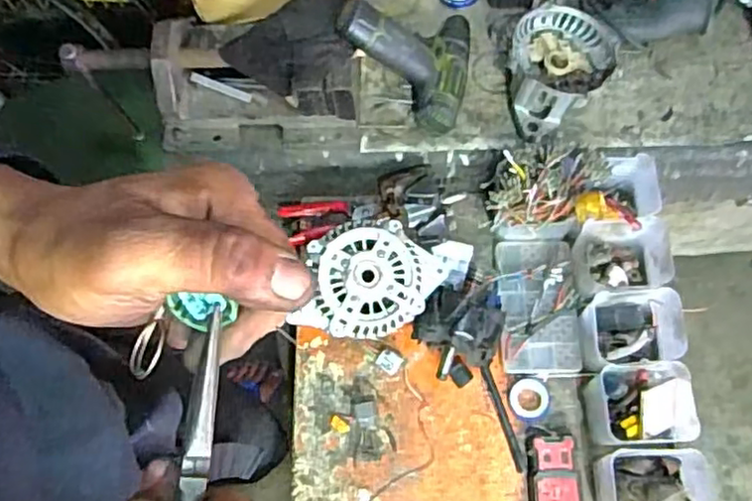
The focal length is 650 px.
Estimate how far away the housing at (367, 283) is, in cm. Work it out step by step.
Edges: (312, 276), (445, 276)
Real size ≈ 15.6 cm
Apparent size = 445 - 312 = 133 px
Distance = focal length × real size / apparent size = 650 × 15.6 / 133 = 76.2 cm
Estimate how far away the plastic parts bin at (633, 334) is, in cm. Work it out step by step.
Edges: (580, 334), (685, 320)
Real size ≈ 12.9 cm
Apparent size = √((685 - 580)² + (334 - 320)²) = 106 px
Distance = focal length × real size / apparent size = 650 × 12.9 / 106 = 79.1 cm
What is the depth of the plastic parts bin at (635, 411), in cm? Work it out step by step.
Edges: (584, 406), (696, 406)
Real size ≈ 13.4 cm
Apparent size = 696 - 584 = 112 px
Distance = focal length × real size / apparent size = 650 × 13.4 / 112 = 77.8 cm
